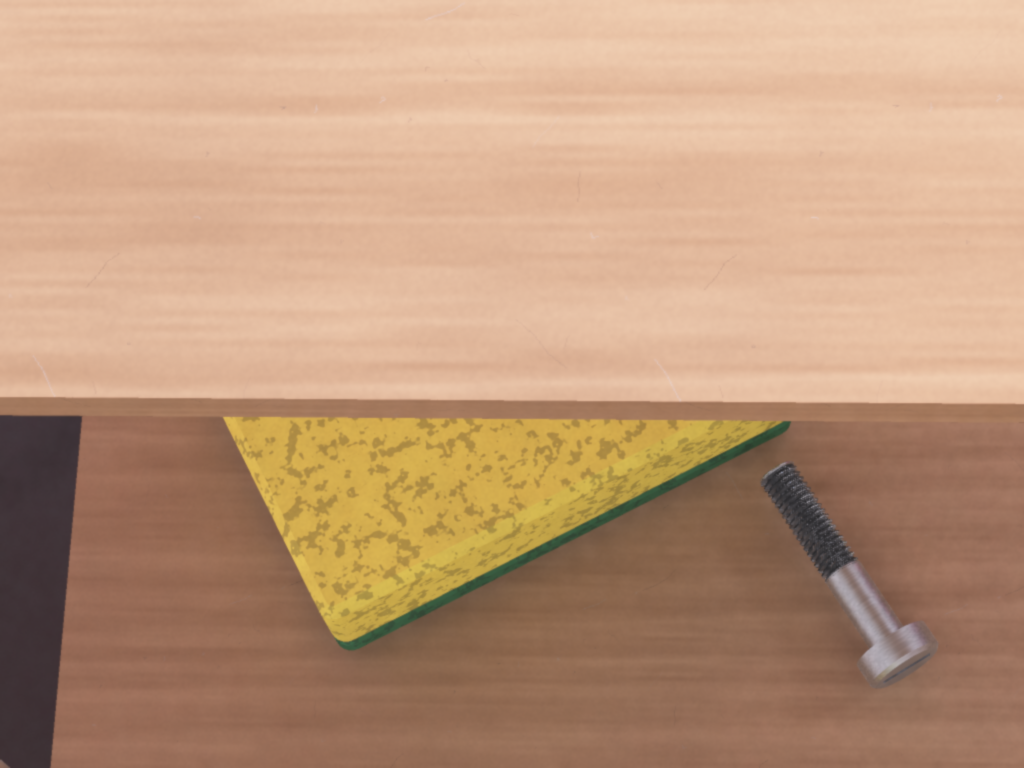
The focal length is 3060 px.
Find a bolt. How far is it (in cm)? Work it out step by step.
Location: (850, 583)
Edge pixels: (771, 469), (910, 673)
Size in pixels = √((910 - 771)² + (673 - 469)²) = 247 px
Real size ≈ 4.7 cm
Depth = focal length × real size / size in pixels = 3060 × 4.7 / 247 = 58.2 cm
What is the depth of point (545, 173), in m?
0.345
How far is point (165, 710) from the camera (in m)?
0.596
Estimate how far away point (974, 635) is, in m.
0.586
